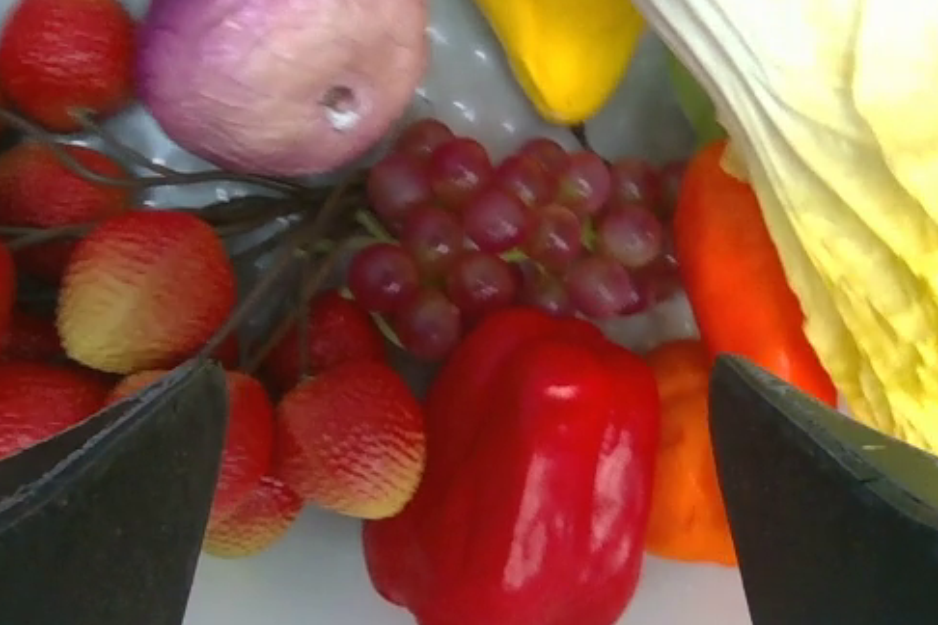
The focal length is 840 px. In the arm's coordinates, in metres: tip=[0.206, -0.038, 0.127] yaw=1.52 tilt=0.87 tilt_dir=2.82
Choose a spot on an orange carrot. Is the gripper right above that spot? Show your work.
Orange carrot: pixel (734, 274)
Where the gripper would land: (381, 334)
Offset right in the image ≈ 0.095 m
Offset up in the image ≈ 0.014 m
Image right, in the arm's axes = (cos(yaw), sin(yaw)) = (cos(1.52), sin(1.52)) = (0.051, 0.999)
Image up, in the arm's axes = (-sin(yaw), cos(yaw)) = (-0.999, 0.051)
Move = offset right * image right + offset up * image up = 0.095 * (0.051, 0.999) + 0.014 * (-0.999, 0.051) = (-0.009, 0.096) m
Goal = tip + move = (0.206, -0.038) + (-0.009, 0.096) = (0.197, 0.058) m
Distance to move = sqrt((-0.009)^2 + 0.096^2) = 0.096 m
Lined up (within 0.02 m)? 0.096 >= 0.02, so no
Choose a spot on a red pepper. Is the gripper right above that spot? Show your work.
Red pepper: pixel (522, 477)
Where the gripper would land: (381, 334)
Offset right in the image ≈ 0.027 m
Offset up in the image ≈ -0.032 m
Image right, in the arm's axes = (cos(yaw), sin(yaw)) = (cos(1.52), sin(1.52)) = (0.051, 0.999)
Image up, in the arm's axes = (-sin(yaw), cos(yaw)) = (-0.999, 0.051)
Move = offset right * image right + offset up * image up = 0.027 * (0.051, 0.999) + (-0.032) * (-0.999, 0.051) = (0.033, 0.025) m
Goal = tip + move = (0.206, -0.038) + (0.033, 0.025) = (0.239, -0.013) m
Distance to move = sqrt(0.033^2 + 0.025^2) = 0.041 m
Lined up (within 0.02 m)? 0.041 >= 0.02, so no
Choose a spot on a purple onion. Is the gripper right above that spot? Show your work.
Purple onion: pixel (284, 33)
Where the gripper would land: (381, 334)
Offset right in the image ≈ -0.027 m
Offset up in the image ≈ 0.071 m
Image right, in the arm's axes = (cos(yaw), sin(yaw)) = (cos(1.52), sin(1.52)) = (0.051, 0.999)
Image up, in the arm's axes = (-sin(yaw), cos(yaw)) = (-0.999, 0.051)
Move = offset right * image right + offset up * image up = -0.027 * (0.051, 0.999) + 0.071 * (-0.999, 0.051) = (-0.072, -0.023) m
Goal = tip + move = (0.206, -0.038) + (-0.072, -0.023) = (0.134, -0.061) m
Distance to move = sqrt((-0.072)^2 + (-0.023)^2) = 0.076 m
Lined up (within 0.02 m)? 0.076 >= 0.02, so no
